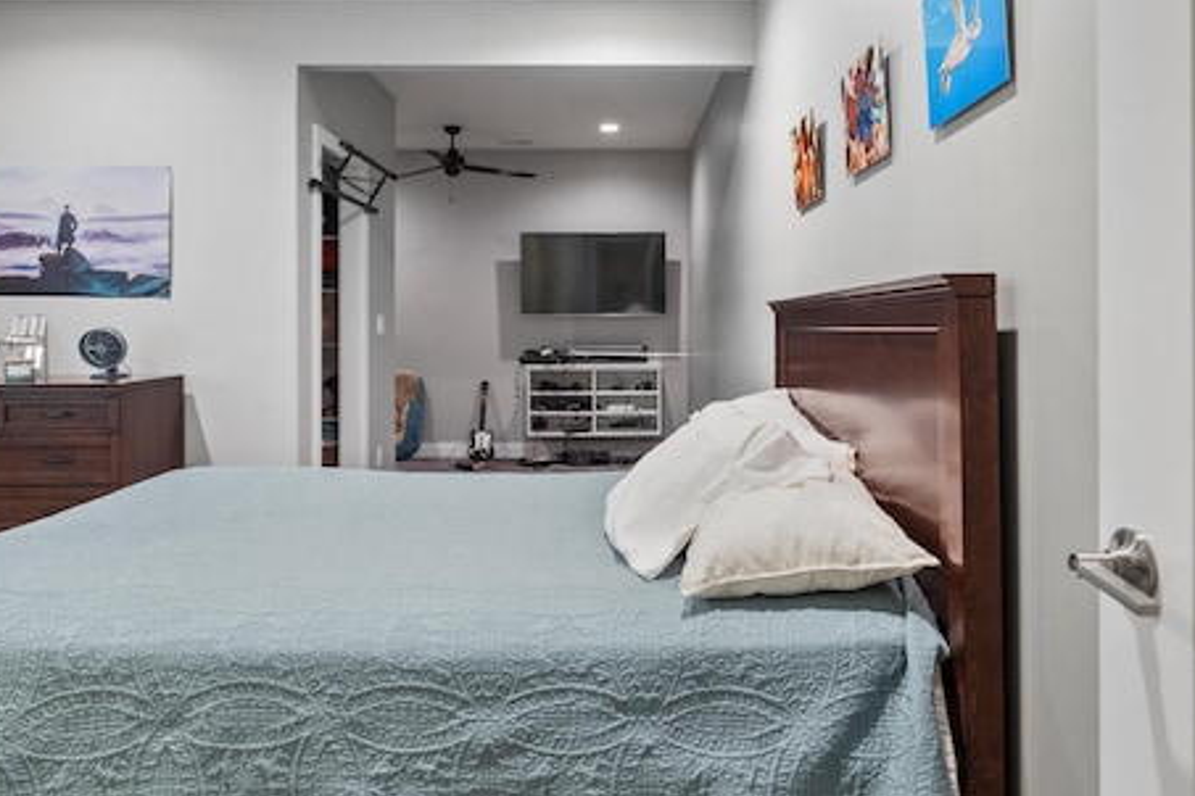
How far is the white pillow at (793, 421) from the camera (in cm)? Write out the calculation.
Edges: (747, 394), (857, 466)
Actual size ≈ 32.4 cm
Size in pixels = √((857 - 747)² + (466 - 394)²) = 131 px
Focal length ≈ 830 px
Distance = focal length · actual size / size in pixels = 830 · 32.4 / 131 = 205.3 cm
